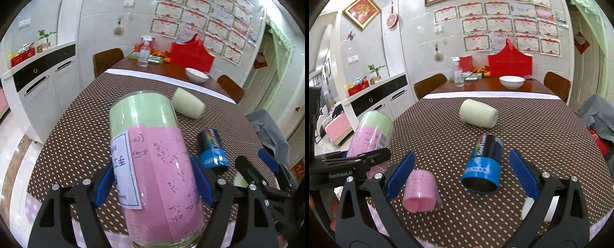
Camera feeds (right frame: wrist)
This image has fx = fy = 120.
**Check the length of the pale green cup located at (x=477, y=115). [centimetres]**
Approximately 12.1 cm

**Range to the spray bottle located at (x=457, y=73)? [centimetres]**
Approximately 79.9 cm

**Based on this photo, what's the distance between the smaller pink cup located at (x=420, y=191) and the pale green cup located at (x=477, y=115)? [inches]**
Approximately 10.1 in

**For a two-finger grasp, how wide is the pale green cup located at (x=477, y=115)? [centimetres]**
Approximately 7.4 cm

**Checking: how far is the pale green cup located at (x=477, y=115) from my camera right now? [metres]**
Approximately 0.348 m

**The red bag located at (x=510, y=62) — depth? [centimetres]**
Approximately 89.8 cm

